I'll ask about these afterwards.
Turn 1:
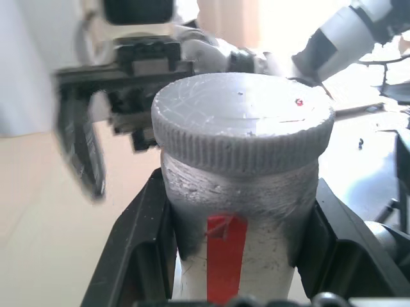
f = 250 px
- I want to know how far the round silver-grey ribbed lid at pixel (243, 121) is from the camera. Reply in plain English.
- I'd estimate 2.3 inches.
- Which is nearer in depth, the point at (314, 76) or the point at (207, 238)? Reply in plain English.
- Going with the point at (207, 238).
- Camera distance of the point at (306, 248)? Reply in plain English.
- It's roughly 2.8 inches from the lens.
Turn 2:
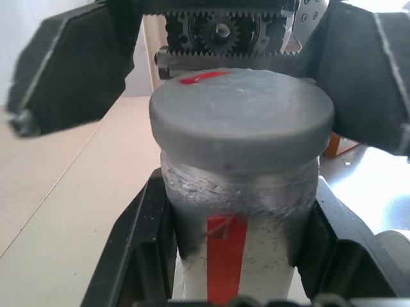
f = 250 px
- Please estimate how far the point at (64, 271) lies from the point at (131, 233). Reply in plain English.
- About 9.7 inches.
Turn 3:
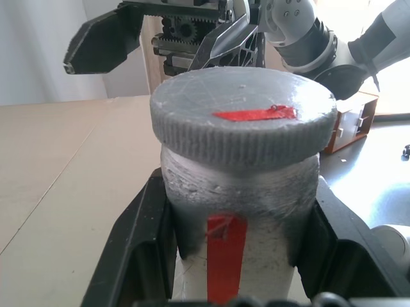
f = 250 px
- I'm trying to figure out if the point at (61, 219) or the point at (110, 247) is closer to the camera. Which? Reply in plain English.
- the point at (110, 247)
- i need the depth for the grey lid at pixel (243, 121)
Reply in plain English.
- 2.2 inches from the camera.
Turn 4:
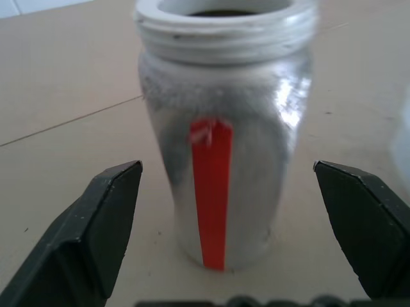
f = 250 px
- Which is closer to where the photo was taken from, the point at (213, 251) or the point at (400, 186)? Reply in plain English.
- The point at (213, 251) is nearer the lens.
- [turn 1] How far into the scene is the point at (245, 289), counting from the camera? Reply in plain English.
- It's about 3.0 inches away.
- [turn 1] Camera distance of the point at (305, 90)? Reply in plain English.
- Close to 2.9 inches.
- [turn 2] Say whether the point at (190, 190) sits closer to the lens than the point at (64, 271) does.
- Yes
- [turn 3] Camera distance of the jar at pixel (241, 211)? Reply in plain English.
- The camera is 2.4 inches from the jar at pixel (241, 211).
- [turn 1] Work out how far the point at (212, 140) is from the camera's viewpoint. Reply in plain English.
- Maybe 2.1 inches.
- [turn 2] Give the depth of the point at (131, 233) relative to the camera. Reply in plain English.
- Maybe 2.4 inches.
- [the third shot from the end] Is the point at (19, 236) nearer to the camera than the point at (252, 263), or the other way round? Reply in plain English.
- The point at (252, 263) is closest.
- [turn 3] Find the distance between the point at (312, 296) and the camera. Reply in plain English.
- About 2.8 inches.
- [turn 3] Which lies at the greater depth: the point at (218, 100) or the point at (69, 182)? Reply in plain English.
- The point at (69, 182).
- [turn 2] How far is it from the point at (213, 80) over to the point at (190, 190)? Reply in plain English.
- Best guess: 1.3 inches.
